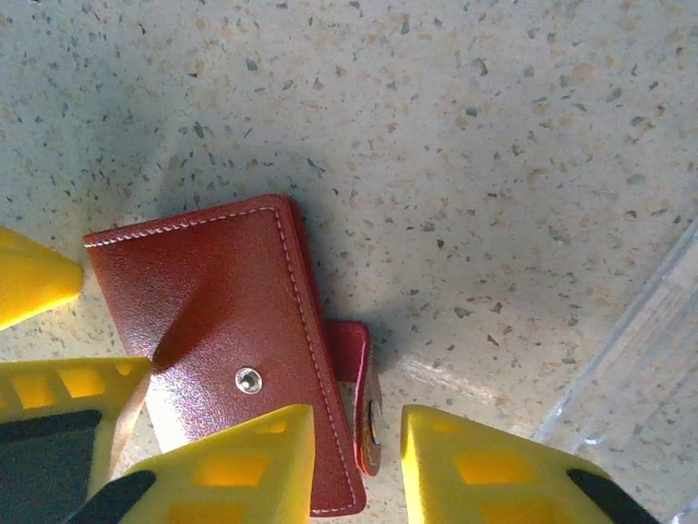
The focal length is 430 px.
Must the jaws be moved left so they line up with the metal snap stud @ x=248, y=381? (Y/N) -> Y.
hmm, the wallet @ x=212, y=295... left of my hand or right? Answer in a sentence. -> In this image, the wallet @ x=212, y=295 sits on the gripper's left.
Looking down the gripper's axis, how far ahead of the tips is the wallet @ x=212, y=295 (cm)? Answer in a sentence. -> Along where the gripper points, the separation between its tips and the wallet @ x=212, y=295 is 4.0 centimeters.
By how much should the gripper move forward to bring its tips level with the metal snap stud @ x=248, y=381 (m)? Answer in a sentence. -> Projected onto the approach axis, the distance from the fingertips to the metal snap stud @ x=248, y=381 comes to 0.033 meters.
